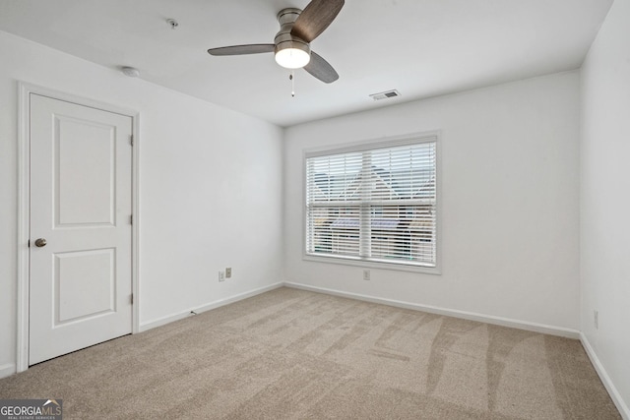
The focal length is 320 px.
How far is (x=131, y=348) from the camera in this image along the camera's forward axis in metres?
2.73

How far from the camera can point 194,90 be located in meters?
3.41

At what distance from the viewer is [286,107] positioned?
13.1 ft

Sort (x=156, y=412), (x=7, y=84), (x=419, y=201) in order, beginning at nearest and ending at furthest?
(x=156, y=412) → (x=7, y=84) → (x=419, y=201)

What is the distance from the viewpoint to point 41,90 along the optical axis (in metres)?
2.47

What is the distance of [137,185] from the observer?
3072 millimetres

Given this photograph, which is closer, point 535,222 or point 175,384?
point 175,384

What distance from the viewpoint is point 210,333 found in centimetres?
304

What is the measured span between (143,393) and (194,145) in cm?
249

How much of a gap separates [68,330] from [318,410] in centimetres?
220

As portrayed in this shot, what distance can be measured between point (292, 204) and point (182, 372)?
2.90 m

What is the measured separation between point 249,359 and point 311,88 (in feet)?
8.69

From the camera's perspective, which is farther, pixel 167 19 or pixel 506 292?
pixel 506 292

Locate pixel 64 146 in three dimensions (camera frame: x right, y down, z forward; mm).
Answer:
(-2058, -526, 2604)

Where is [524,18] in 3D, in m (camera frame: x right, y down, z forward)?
(1.40, -1.29, 2.13)

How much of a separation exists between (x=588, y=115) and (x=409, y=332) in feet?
7.97

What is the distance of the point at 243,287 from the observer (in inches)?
167

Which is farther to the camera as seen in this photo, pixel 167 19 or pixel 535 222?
pixel 535 222

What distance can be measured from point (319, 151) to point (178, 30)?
8.37ft

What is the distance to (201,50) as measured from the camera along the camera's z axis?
2566 millimetres

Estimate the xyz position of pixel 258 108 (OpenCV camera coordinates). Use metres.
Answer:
(-0.72, -1.28, 4.02)

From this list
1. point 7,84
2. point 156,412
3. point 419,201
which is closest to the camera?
point 156,412

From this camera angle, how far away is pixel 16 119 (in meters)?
2.35
